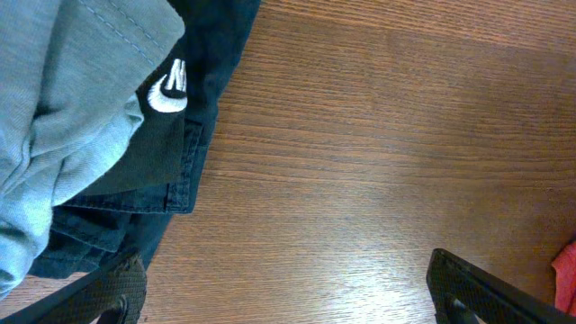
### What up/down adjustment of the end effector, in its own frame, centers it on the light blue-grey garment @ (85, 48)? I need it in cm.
6.5cm up

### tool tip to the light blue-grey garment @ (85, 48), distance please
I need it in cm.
9.2cm

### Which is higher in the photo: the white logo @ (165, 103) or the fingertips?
the white logo @ (165, 103)

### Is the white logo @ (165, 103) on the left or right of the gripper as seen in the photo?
left

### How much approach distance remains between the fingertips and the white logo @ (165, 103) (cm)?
5.8cm

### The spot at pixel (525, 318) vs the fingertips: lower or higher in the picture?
lower

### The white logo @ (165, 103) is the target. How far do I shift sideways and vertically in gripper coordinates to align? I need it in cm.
5.4cm left and 3.8cm up

